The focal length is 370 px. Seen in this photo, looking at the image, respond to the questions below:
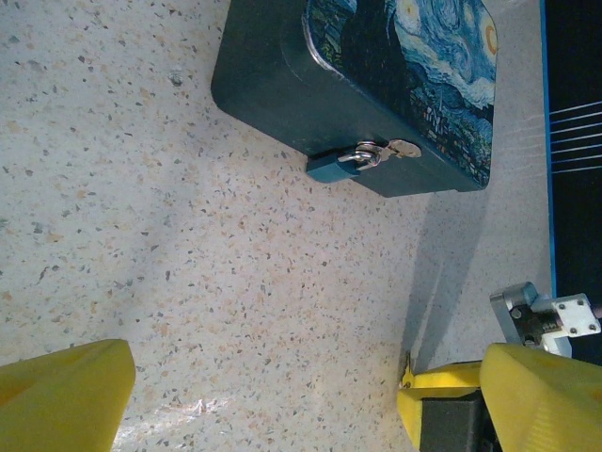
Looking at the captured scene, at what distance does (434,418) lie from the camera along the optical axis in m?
0.239

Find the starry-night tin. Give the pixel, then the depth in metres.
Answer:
[394, 76], 0.169 metres

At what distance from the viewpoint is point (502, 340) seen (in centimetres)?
44.3

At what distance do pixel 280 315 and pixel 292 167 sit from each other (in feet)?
0.292

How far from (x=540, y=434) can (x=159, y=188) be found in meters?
0.159

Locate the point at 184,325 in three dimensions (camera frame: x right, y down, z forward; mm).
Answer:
(-55, 47, 173)

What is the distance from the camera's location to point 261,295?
20.5 cm

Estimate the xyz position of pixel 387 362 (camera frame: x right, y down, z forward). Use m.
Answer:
(0.066, 0.105, 0.281)

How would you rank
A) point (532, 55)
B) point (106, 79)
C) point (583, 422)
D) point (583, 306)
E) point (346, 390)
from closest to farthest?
1. point (583, 422)
2. point (106, 79)
3. point (583, 306)
4. point (346, 390)
5. point (532, 55)

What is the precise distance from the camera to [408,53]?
17.8 cm

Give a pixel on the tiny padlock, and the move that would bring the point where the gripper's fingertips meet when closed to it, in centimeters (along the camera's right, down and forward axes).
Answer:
(350, 162), offset (2.8, -7.2, 12.4)

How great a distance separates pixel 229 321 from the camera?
0.190 m

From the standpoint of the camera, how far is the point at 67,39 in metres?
0.145

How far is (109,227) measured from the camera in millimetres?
153

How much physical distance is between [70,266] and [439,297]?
30.2cm

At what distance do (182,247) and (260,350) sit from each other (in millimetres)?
73

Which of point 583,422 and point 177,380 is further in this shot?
point 177,380

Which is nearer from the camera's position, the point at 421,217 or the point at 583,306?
the point at 583,306

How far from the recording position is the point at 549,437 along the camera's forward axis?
0.069m
